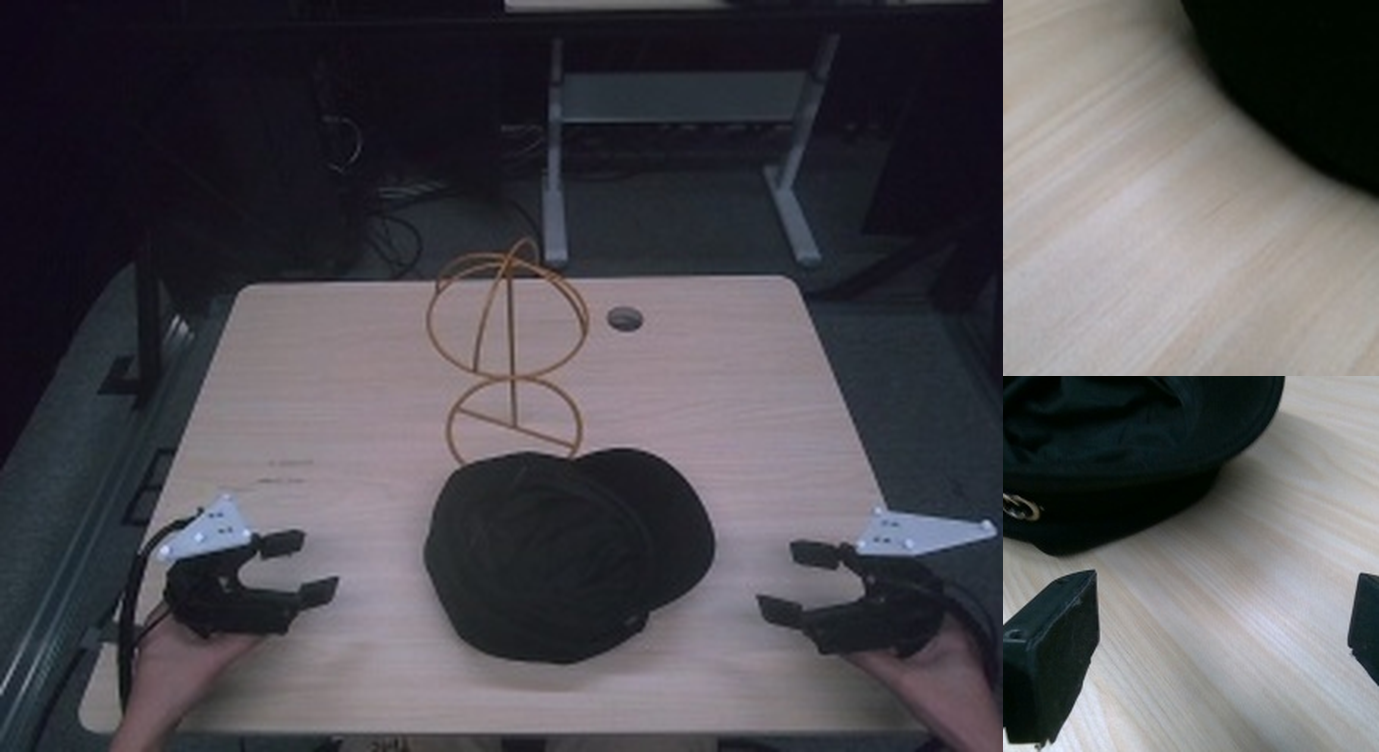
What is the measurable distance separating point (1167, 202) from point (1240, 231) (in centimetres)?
2.4

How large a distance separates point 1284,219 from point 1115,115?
6.8 cm

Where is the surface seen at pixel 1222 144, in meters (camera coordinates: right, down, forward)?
(0.010, -0.015, 0.222)

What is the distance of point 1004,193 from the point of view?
0.611 feet

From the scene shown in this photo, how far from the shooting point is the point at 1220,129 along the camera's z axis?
22.7 centimetres

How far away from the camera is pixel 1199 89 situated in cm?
23.9

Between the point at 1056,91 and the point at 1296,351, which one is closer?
the point at 1296,351

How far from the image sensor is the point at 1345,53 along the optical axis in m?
0.20

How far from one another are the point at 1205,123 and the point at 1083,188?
5.5cm

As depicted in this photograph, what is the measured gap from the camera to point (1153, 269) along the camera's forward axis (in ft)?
0.59

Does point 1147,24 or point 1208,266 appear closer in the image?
point 1208,266

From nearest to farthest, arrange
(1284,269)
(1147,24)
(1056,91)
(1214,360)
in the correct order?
(1214,360) < (1284,269) < (1056,91) < (1147,24)

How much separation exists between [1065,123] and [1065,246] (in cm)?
5.1

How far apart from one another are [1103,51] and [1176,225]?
8.6cm

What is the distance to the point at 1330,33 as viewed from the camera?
198 mm

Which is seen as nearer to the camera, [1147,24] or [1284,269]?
[1284,269]

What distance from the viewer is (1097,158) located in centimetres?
20.4

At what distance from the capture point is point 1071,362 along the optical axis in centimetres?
15.5

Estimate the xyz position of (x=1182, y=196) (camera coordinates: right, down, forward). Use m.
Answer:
(-0.003, 0.003, 0.201)

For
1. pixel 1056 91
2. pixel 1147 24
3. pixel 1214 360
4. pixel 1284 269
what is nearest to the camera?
pixel 1214 360

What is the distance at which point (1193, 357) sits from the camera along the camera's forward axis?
0.537ft

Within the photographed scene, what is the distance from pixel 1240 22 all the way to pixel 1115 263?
91 millimetres

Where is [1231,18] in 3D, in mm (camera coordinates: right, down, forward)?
(13, -55, 216)
